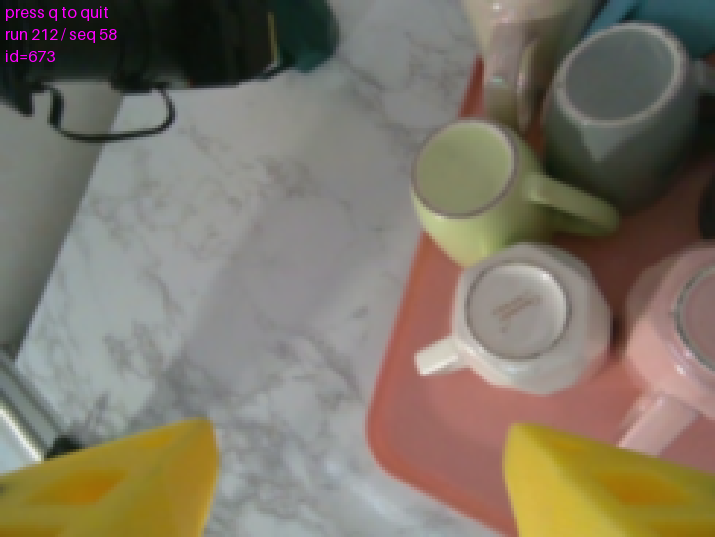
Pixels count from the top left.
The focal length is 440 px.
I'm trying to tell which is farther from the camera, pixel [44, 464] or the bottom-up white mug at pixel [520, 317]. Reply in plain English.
Seen from the camera, of pixel [44, 464] and the bottom-up white mug at pixel [520, 317] the further one is the bottom-up white mug at pixel [520, 317].
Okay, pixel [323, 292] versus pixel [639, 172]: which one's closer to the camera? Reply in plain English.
Looking at pixel [323, 292] and pixel [639, 172], the camera sits closer to pixel [639, 172].
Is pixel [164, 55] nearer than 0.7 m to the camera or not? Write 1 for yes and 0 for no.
1
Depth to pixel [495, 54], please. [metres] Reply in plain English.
From the lens, pixel [495, 54] is about 0.240 m away.
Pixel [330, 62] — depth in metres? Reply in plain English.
The camera is separated from pixel [330, 62] by 0.429 m.
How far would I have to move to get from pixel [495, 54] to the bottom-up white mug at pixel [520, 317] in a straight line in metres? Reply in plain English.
The estimated distance from the bottom-up white mug at pixel [520, 317] to pixel [495, 54] is 0.146 m.
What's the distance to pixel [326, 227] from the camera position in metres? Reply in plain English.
The distance between the lens and pixel [326, 227] is 0.394 m.
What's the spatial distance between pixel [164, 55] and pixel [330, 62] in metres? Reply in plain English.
As the crow flies, pixel [164, 55] to pixel [330, 62] is 0.196 m.
